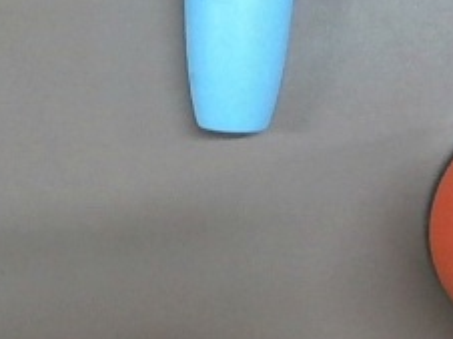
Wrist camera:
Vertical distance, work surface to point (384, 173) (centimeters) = 0
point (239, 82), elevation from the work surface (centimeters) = 5
